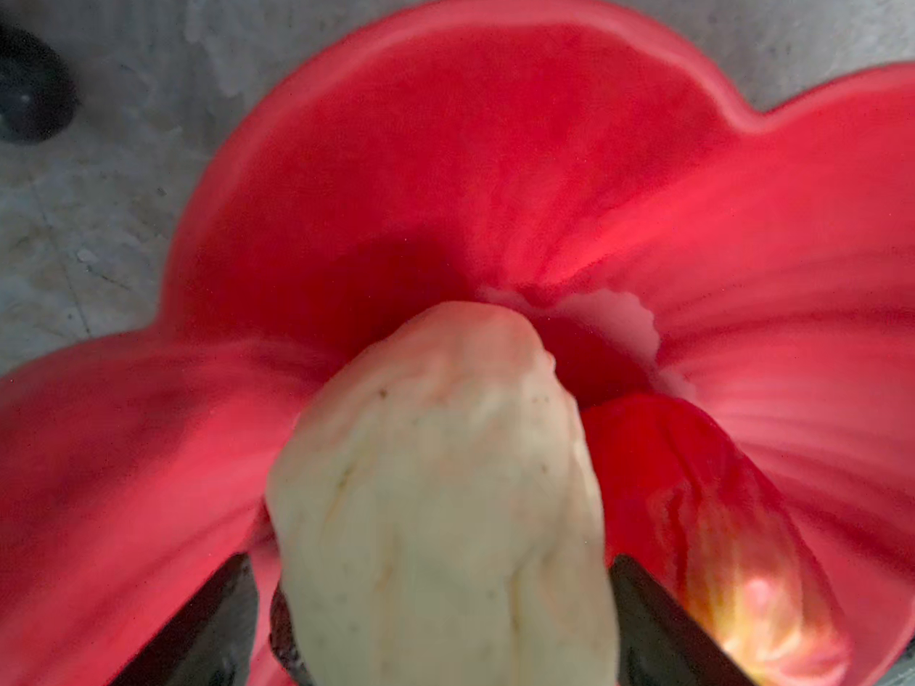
(1) What lateral correction lines the TCP up with the red scalloped fruit bowl at (x=496, y=151)? (Unit: inches)
Solution: Right: 0.4 inches.
(2) how far is the beige pear at (x=443, y=491) away from the gripper tips
(Unit: inches)
Solution: 1.1 inches.
(3) Robot, how far up or down in your own frame do you need to shift to line up with the red scalloped fruit bowl at (x=496, y=151)? (Unit: inches)
Solution: Up: 2.8 inches.
(4) Distance the end effector must still advance to draw even with the red scalloped fruit bowl at (x=496, y=151)? (Unit: inches)
Solution: 0.9 inches.
